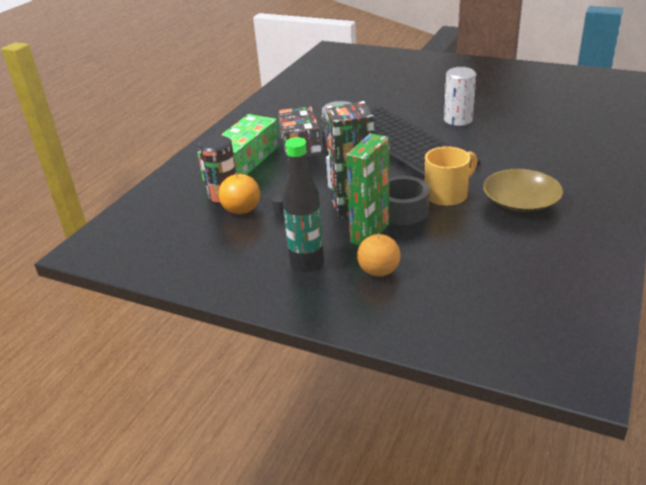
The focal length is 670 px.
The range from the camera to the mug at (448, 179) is 1.26 m.
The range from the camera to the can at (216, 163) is 1.29 m.
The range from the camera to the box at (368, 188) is 1.13 m.
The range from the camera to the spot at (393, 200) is 1.23 m.
